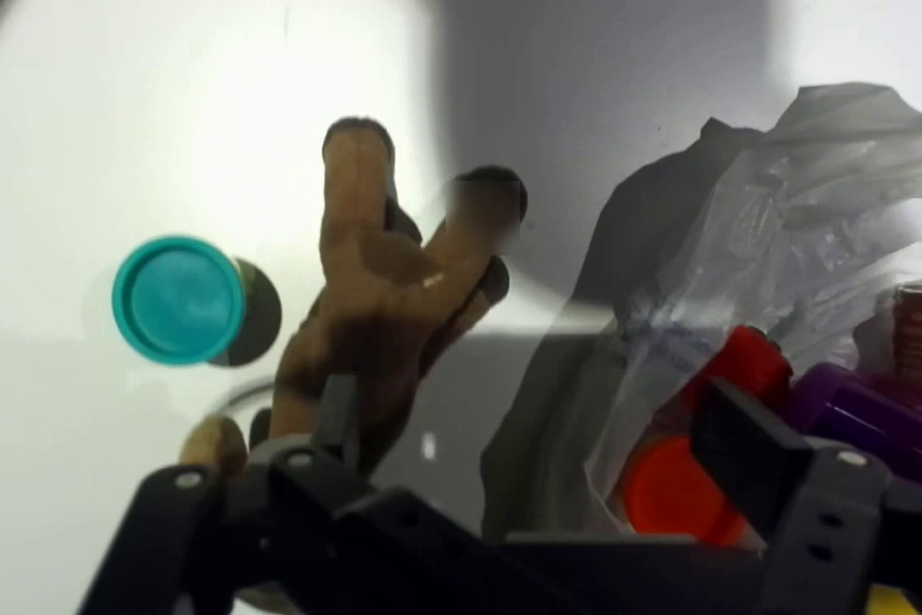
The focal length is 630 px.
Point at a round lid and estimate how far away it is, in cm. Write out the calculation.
Pixel: (177, 291)
Opposite edges: (112, 300), (244, 300)
Size in pixels = 244 − 112 = 132 px
Real size ≈ 5.1 cm
Distance from the camera = focal length × real size / size in pixels = 630 × 5.1 / 132 = 24.3 cm
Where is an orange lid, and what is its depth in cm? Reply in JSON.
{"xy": [674, 500], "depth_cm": 25.7}
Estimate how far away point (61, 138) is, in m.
0.294
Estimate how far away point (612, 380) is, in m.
0.285
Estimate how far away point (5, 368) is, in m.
0.305
